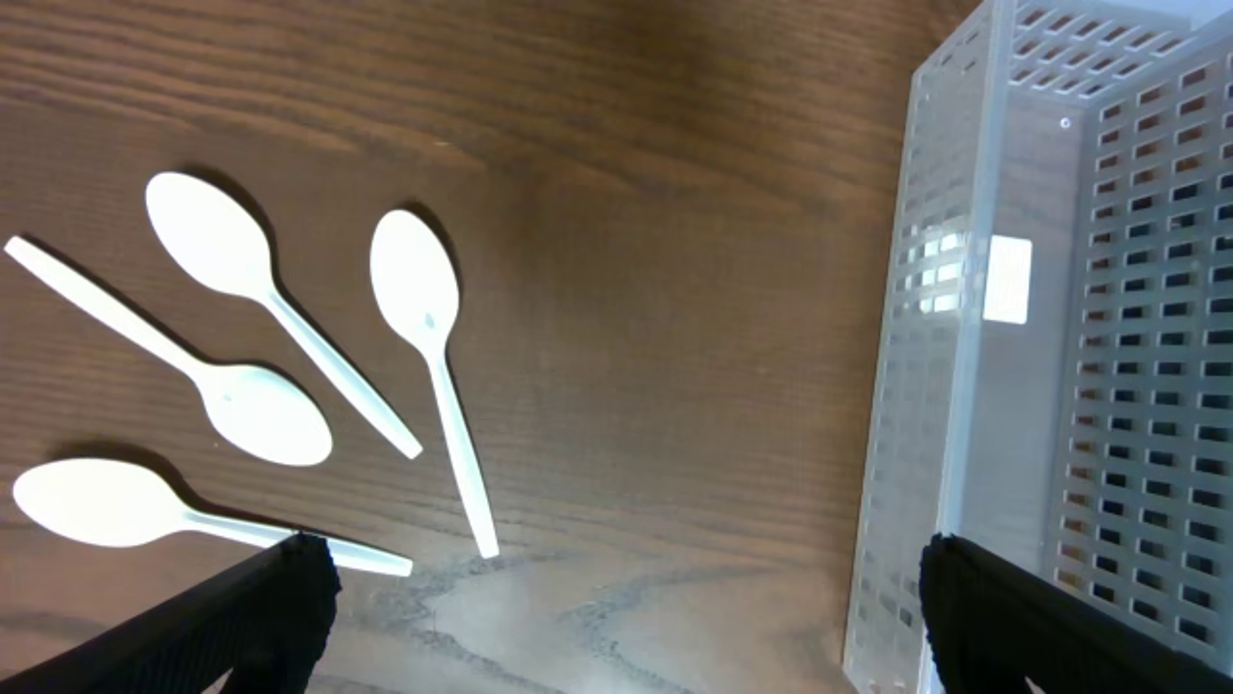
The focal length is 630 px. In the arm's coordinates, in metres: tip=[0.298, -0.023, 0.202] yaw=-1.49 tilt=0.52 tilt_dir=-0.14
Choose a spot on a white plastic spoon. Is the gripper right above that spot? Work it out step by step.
White plastic spoon: at (212, 234)
Where the gripper would land: (565, 439)
Offset right in the image ≈ -0.163 m
Offset up in the image ≈ 0.094 m
Image right, in the arm's axes = (cos(yaw), sin(yaw)) = (cos(-1.49), sin(-1.49)) = (0.081, -0.997)
Image up, in the arm's axes = (-sin(yaw), cos(yaw)) = (0.997, 0.081)
Move = offset right × image right + offset up × image up = -0.163 × (0.081, -0.997) + 0.094 × (0.997, 0.081) = (0.081, 0.170) m
Target = tip + move = (0.298, -0.023) + (0.081, 0.170) = (0.379, 0.147) m
Length of the move = √(0.081² + 0.170²) = 0.188 m
Lined up (within 0.02 m)? 0.188 ≥ 0.02, so no
